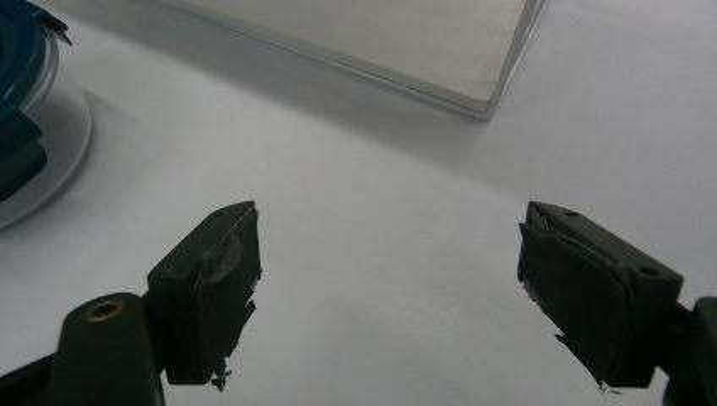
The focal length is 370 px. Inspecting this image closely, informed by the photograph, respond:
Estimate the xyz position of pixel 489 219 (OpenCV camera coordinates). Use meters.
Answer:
(0.072, 0.009, 0.201)

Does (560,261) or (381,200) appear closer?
(560,261)

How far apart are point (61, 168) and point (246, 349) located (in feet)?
0.55

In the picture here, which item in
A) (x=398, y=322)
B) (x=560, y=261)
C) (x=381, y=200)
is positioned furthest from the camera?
(x=381, y=200)

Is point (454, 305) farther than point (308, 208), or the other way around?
point (308, 208)

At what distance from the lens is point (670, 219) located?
0.20 metres

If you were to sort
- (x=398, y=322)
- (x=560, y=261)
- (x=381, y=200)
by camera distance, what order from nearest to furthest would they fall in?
(x=560, y=261)
(x=398, y=322)
(x=381, y=200)

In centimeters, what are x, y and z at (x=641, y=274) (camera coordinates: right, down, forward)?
(4.9, 1.3, 6.3)

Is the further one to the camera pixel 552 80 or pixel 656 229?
pixel 552 80

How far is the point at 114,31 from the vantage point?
297 mm

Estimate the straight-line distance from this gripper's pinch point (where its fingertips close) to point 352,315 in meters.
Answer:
0.09

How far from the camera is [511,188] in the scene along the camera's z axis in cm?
20.9

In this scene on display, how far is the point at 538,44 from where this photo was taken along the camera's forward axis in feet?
0.85

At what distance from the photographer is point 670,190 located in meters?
0.20

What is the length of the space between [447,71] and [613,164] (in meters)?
0.11

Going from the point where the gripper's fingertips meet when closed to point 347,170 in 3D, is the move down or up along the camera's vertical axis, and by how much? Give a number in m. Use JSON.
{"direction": "up", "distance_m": 0.026}

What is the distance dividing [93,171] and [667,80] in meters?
0.37

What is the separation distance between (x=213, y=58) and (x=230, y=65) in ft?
0.05

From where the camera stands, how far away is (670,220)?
19.5 centimetres

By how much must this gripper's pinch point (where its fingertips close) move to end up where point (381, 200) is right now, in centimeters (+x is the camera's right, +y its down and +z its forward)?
(0.5, -0.8, 9.8)

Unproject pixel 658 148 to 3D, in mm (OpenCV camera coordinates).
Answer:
(178, -32, 215)

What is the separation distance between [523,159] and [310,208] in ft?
0.42

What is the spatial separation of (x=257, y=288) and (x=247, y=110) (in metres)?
0.12

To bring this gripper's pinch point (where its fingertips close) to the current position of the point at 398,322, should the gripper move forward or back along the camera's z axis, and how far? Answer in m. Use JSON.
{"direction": "forward", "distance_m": 0.066}

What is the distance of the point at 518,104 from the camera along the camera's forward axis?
0.775 ft

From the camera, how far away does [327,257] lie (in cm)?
19.6

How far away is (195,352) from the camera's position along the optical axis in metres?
0.07
